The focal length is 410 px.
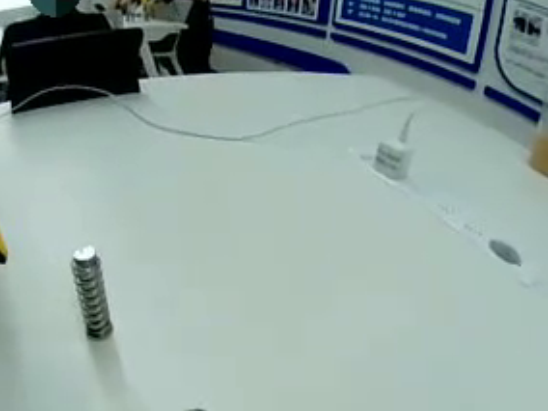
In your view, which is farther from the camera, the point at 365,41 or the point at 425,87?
the point at 365,41

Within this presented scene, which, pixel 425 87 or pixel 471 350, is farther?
pixel 425 87

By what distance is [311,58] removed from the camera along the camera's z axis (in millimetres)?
3057

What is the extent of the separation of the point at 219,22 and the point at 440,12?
2.554m

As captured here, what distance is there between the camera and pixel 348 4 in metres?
2.588

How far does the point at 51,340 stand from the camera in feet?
0.654

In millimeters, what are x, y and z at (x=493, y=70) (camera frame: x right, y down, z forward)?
(1180, -765, 1884)

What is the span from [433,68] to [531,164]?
1.741m

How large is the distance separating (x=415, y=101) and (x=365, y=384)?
0.872 m

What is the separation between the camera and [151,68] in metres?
2.085

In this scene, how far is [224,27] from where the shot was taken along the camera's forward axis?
154.09 inches

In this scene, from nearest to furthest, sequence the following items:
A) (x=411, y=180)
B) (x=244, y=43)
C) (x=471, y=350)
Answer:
(x=471, y=350) → (x=411, y=180) → (x=244, y=43)

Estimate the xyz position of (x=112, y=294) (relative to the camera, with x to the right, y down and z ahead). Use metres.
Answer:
(-0.103, 0.055, 0.241)

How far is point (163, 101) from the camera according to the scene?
63.2 cm

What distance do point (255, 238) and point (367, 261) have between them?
0.297 feet

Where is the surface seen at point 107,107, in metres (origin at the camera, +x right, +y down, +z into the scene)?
(-0.254, -0.163, 0.590)

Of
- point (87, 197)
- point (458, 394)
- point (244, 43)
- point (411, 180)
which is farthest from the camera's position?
point (244, 43)

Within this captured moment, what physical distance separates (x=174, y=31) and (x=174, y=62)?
0.206 metres

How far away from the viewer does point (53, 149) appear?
43.7 centimetres

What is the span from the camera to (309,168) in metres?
0.456

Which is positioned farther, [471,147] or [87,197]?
[471,147]

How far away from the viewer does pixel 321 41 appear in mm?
2915

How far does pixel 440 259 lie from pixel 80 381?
0.298m
